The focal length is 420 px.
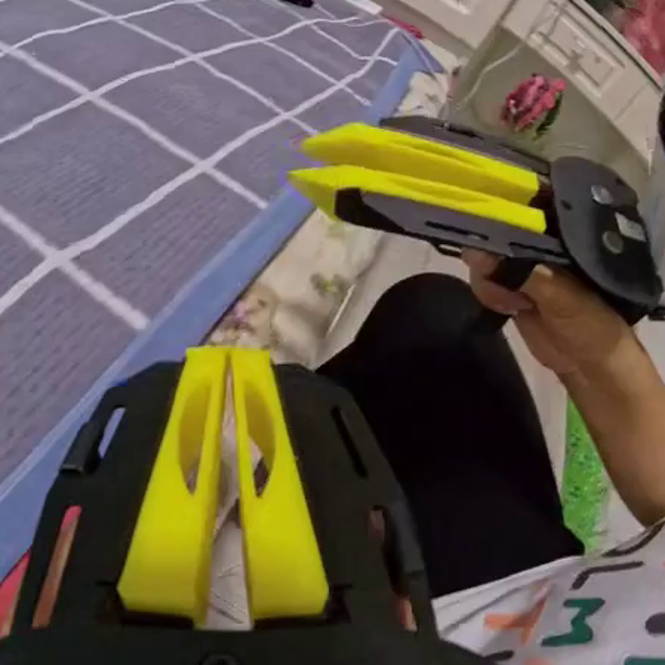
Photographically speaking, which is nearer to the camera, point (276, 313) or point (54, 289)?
point (54, 289)

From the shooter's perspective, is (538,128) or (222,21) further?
(538,128)

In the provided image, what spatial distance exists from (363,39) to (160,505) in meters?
0.94

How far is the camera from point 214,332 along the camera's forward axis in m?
0.28

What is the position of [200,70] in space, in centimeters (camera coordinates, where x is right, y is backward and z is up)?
(-14.9, -45.3, 33.6)

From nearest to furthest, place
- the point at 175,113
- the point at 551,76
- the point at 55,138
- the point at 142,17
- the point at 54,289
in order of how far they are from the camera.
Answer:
the point at 54,289, the point at 55,138, the point at 175,113, the point at 142,17, the point at 551,76

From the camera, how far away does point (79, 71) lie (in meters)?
0.35

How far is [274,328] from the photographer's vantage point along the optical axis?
0.32 meters

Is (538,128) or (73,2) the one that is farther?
(538,128)

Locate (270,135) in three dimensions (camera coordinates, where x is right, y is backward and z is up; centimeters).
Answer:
(-6.1, -43.8, 22.1)

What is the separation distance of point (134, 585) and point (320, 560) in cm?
3.3

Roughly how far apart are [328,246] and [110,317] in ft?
0.73

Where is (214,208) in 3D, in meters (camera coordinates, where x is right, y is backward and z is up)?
(-0.097, -0.336, 0.107)

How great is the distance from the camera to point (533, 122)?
3.260 feet

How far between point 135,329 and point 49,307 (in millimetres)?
59

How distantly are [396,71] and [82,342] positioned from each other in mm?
723

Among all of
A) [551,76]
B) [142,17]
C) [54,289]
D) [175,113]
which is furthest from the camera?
[551,76]

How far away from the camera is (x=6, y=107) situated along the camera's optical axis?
282mm

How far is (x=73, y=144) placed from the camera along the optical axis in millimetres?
299

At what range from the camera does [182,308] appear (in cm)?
27.0

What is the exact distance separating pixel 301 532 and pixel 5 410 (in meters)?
0.20

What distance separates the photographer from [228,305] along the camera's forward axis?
0.29 meters

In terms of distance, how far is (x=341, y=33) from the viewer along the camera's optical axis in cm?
73.5
